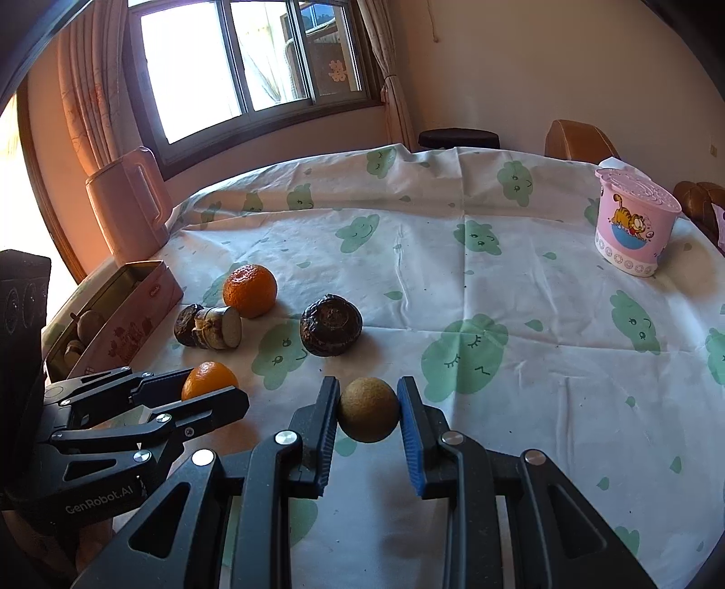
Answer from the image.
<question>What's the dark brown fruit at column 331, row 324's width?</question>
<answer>About 4.0 cm.</answer>
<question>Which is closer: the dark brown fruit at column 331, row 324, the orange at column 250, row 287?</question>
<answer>The dark brown fruit.</answer>
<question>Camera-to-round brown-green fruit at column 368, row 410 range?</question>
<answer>About 10.0 cm.</answer>
